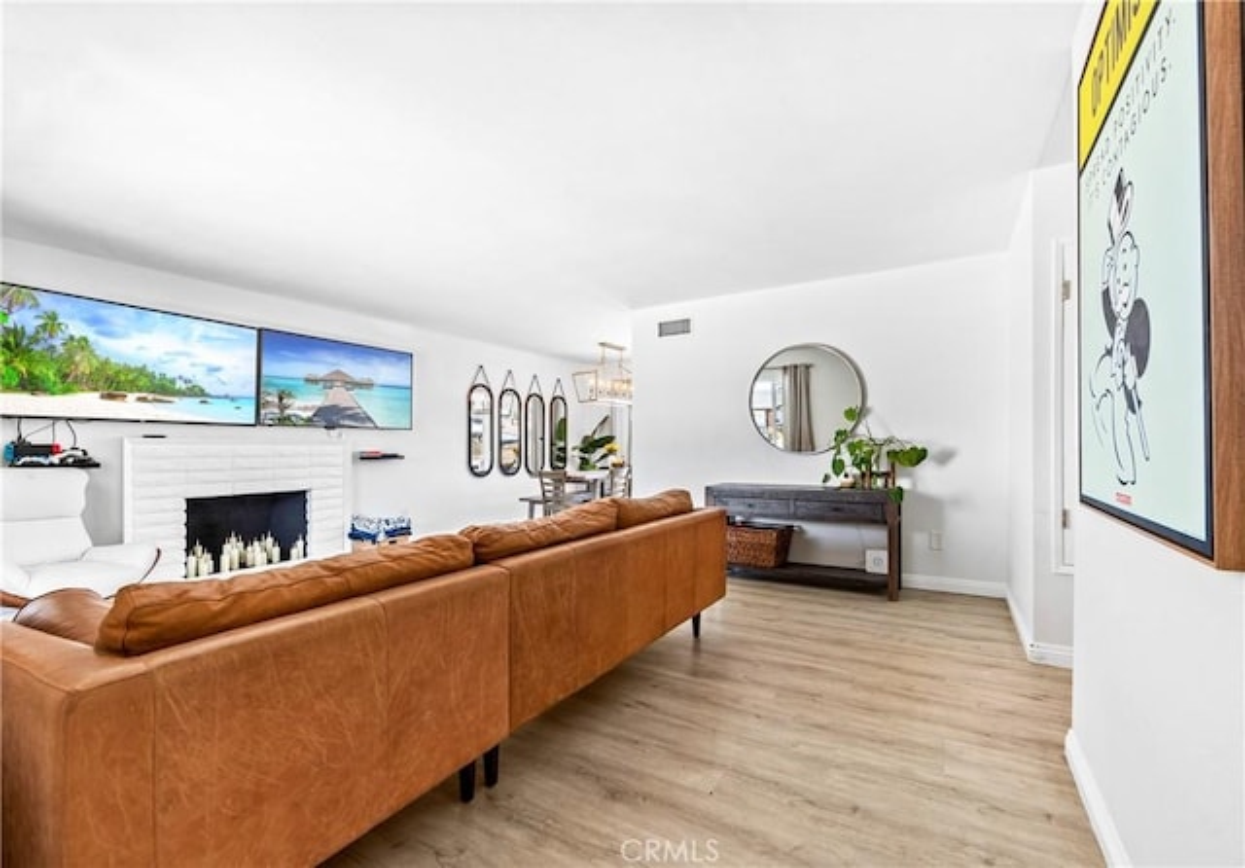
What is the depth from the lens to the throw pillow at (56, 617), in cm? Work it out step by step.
Opposite edges: (17, 612), (98, 636)
Actual span parallel to the image plane: about 18.5 cm
Span in pixels = sqrt((98 - 17)^2 + (636 - 612)^2) = 84 px
Focal length: about 590 px
Depth = focal length * actual span / span in pixels = 590 * 18.5 / 84 = 129.9 cm
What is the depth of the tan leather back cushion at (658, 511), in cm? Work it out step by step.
Opposite edges: (617, 514), (692, 501)
Actual span parallel to the image plane: about 36.7 cm
Span in pixels = sqrt((692 - 617)^2 + (514 - 501)^2) = 76 px
Depth = focal length * actual span / span in pixels = 590 * 36.7 / 76 = 284.9 cm
